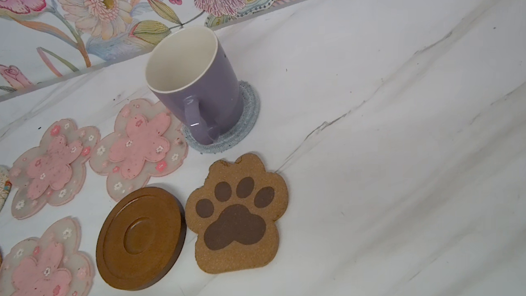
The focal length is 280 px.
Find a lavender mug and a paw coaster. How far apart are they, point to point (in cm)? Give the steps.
Lavender mug: pixel (200, 102), depth: about 27.9 cm
Paw coaster: pixel (235, 206), depth: about 29.6 cm
Offset across the image: about 10.6 cm
Depth offset = 29.6 - 27.9 = 1.7 cm
Total distance = sqrt(offset across the image^2 + depth offset^2) = sqrt(10.6^2 + 1.7^2) = 10.7 cm
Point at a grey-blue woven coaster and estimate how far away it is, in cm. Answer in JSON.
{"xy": [230, 140], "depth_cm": 33.6}
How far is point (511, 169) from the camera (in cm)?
24.4
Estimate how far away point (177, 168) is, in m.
0.35
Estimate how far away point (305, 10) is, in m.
0.41
